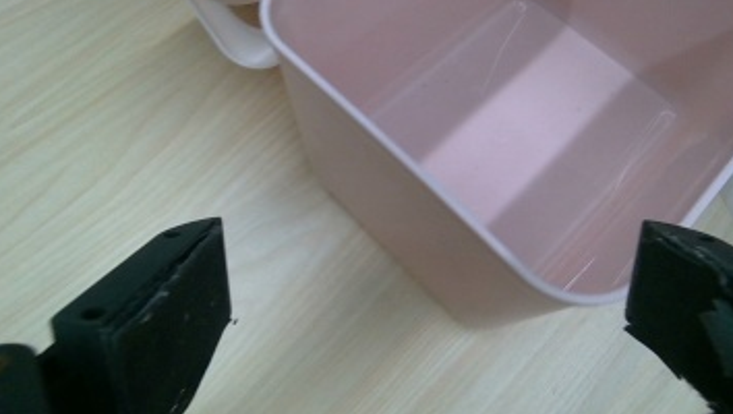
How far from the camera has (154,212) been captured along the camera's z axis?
268mm

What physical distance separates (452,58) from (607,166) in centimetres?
12.4

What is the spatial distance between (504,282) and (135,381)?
0.108 m

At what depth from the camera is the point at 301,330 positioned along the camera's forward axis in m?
0.244

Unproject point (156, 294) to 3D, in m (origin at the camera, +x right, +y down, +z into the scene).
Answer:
(-0.031, 0.013, 0.067)

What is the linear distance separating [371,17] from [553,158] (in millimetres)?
143

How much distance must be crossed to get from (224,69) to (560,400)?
0.284 meters

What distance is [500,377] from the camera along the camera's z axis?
23.4 cm

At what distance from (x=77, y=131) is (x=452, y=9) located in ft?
0.808

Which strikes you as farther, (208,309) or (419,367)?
(419,367)

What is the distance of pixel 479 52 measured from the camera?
307 millimetres

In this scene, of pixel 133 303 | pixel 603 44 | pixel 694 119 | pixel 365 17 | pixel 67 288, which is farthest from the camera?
pixel 603 44

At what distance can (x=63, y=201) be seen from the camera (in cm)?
27.1

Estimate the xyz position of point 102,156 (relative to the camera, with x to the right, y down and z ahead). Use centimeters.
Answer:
(-16.1, -3.1, 28.1)

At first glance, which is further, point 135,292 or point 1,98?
point 1,98

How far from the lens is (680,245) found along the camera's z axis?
0.077 metres

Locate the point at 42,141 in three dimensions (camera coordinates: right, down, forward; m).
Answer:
(-0.199, -0.040, 0.285)

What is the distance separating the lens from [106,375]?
2.28 inches

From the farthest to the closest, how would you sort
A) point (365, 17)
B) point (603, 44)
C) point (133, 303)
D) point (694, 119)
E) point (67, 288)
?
point (603, 44) → point (694, 119) → point (67, 288) → point (365, 17) → point (133, 303)

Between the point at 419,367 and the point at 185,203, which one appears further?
the point at 185,203

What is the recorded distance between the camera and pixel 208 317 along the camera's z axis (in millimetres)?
82

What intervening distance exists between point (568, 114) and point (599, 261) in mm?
99

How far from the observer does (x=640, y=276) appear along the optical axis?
3.36 inches
